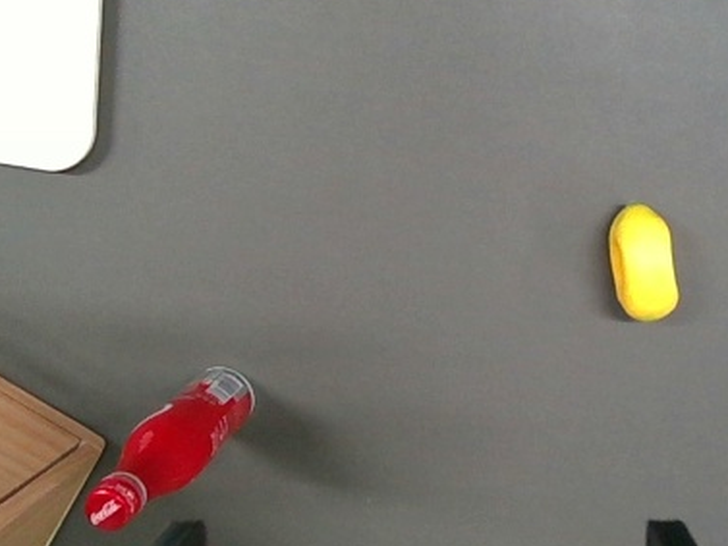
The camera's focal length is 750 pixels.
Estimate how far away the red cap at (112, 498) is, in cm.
43.8
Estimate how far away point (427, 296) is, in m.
0.579
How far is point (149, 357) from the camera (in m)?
0.597
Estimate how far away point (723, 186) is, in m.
0.555
